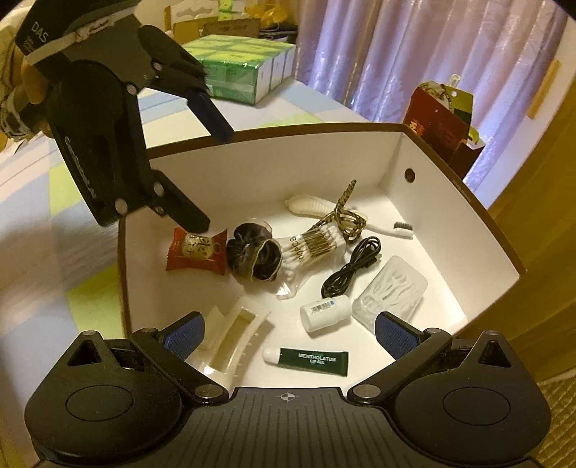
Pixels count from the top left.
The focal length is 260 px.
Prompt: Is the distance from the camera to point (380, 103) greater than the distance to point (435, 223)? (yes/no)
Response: yes

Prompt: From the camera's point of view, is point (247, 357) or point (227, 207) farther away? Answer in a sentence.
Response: Point (227, 207), it's more distant.

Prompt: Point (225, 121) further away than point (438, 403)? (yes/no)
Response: yes

